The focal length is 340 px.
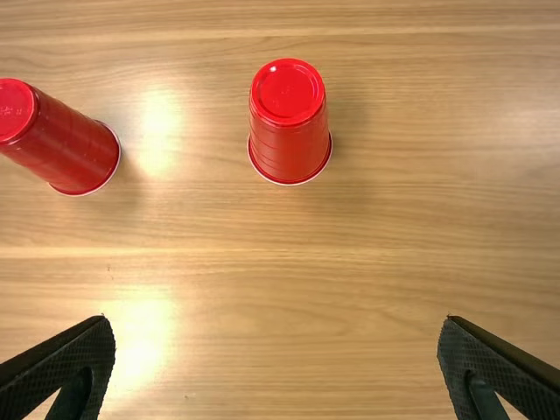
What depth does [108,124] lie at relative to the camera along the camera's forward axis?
40.8 cm

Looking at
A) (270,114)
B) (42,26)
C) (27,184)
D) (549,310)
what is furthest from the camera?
(42,26)

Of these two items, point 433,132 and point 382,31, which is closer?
point 433,132

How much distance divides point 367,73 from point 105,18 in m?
0.346

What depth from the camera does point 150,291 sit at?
366mm

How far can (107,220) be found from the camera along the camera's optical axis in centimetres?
38.4

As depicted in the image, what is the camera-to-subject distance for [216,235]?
374 millimetres

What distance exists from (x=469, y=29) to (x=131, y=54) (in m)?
0.418

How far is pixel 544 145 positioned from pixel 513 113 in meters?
0.049

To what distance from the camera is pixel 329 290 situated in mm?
355

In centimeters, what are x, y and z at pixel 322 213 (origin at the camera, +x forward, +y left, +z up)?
(37.2, -5.2, -0.3)

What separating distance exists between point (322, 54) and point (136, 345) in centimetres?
39.3

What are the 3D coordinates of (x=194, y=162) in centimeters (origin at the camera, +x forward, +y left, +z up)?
(39.2, 9.2, 5.7)

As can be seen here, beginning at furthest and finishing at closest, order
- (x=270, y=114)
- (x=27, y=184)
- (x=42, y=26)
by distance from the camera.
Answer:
(x=42, y=26) → (x=27, y=184) → (x=270, y=114)

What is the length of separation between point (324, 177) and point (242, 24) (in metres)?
0.225

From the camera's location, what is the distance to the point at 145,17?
43.6cm

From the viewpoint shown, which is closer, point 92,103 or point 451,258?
point 451,258

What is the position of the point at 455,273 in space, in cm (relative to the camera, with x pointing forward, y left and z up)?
(35.2, -18.9, -6.5)

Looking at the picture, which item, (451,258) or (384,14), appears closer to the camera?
(451,258)

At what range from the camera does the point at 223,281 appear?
1.193 feet

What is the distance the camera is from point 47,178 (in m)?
0.360

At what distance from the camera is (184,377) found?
34.6 centimetres
